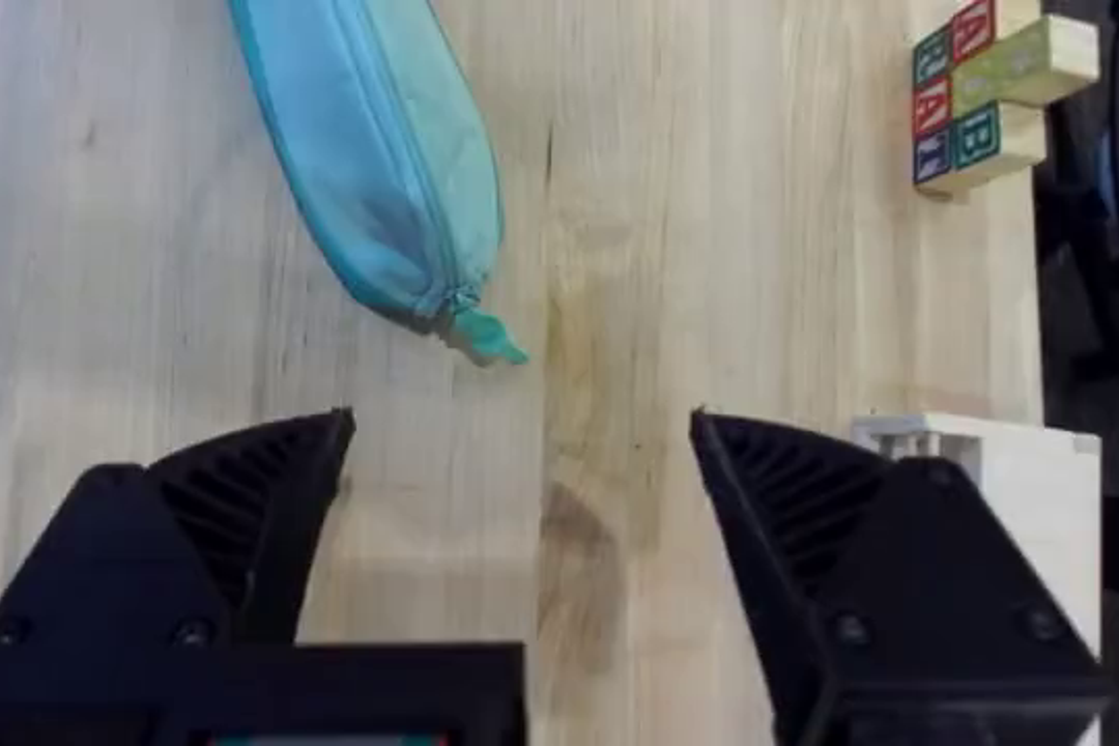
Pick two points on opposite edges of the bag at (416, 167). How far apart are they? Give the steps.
Actual size ≈ 8.8 cm
Opposite edges: (298, 208), (488, 143)
Apparent size = √((488 - 298)² + (208 - 143)²) = 201 px
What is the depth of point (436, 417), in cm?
35.7
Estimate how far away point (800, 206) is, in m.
0.425
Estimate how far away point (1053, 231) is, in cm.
149.8
